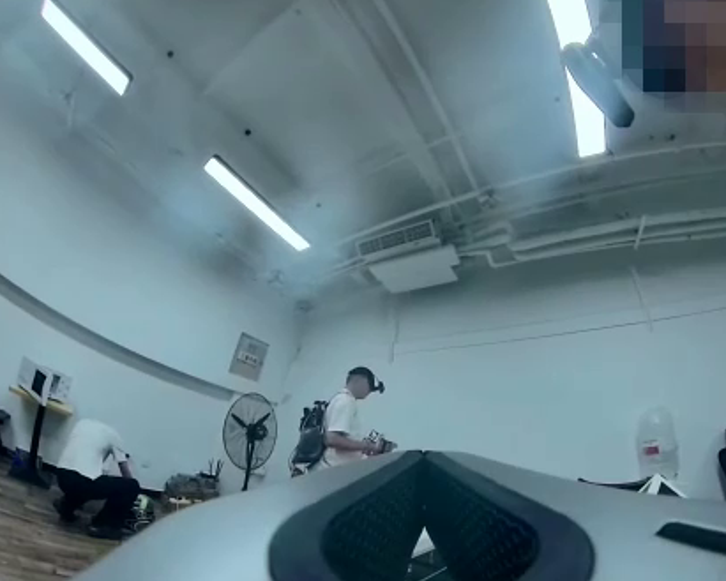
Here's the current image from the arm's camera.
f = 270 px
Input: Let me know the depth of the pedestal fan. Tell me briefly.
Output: That's 258cm.
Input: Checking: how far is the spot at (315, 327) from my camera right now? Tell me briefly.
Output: Depth: 424cm.
